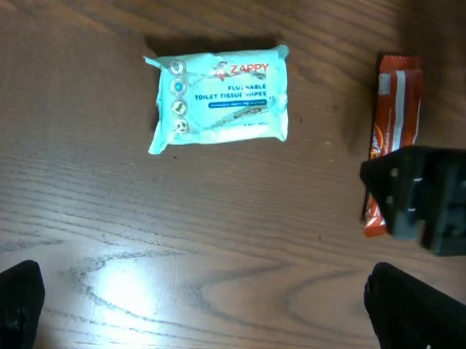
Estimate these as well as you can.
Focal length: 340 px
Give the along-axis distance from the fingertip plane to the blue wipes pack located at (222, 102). 197 mm.
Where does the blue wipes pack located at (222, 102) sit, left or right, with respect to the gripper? Right.
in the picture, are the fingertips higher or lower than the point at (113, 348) Higher.
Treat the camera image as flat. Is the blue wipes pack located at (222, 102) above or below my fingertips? Above.
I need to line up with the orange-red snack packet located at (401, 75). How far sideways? Right by 200 mm.
